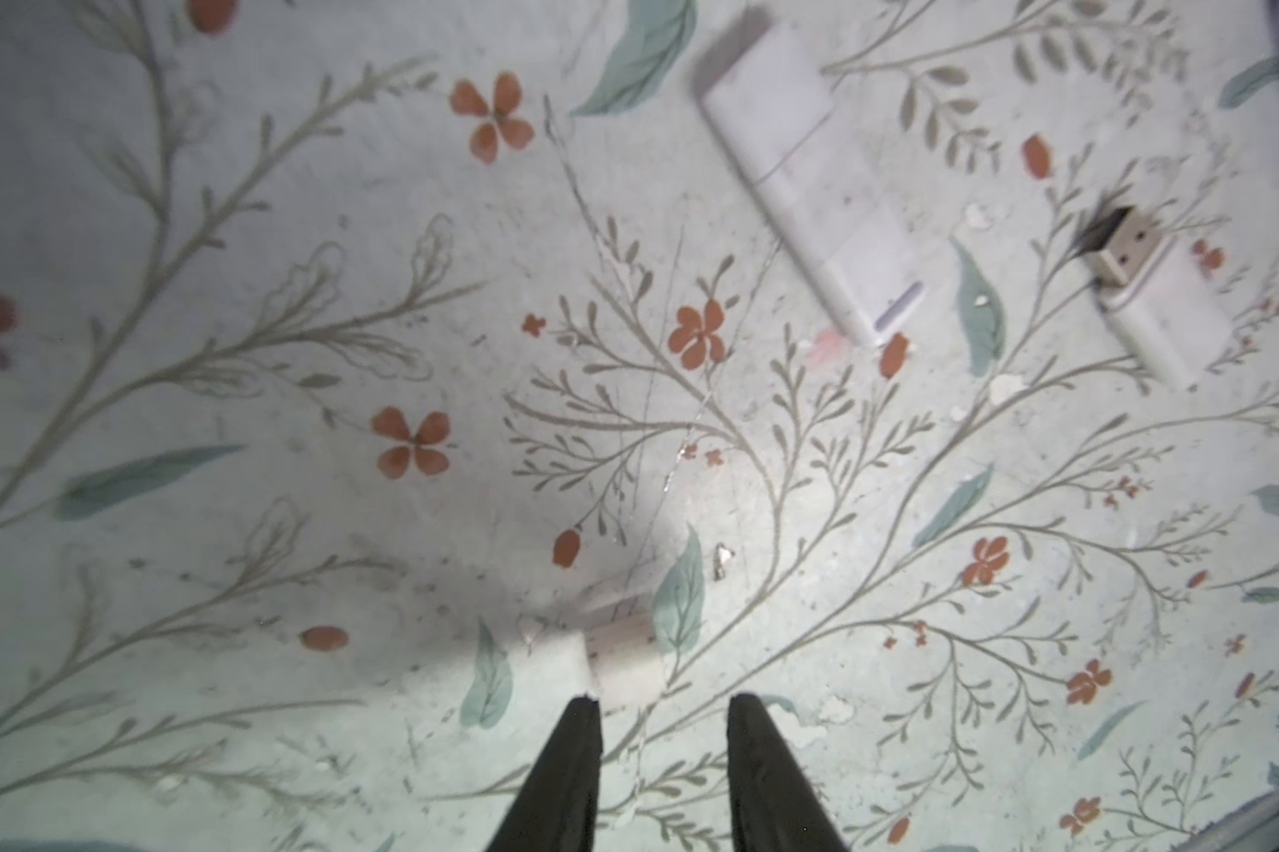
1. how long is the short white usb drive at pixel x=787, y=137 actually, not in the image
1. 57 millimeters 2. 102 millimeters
1
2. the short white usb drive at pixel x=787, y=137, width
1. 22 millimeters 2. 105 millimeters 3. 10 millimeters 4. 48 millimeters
1
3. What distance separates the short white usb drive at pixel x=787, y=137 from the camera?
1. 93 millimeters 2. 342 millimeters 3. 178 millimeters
1
